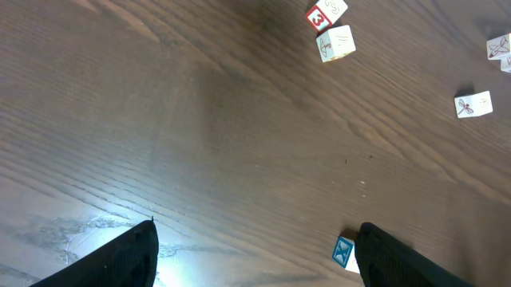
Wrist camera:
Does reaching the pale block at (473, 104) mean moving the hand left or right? Right
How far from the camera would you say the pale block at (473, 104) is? ~35.1 cm
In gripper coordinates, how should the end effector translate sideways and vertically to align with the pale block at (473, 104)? Right 29.5 cm, down 3.4 cm
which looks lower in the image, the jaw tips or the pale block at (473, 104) The jaw tips
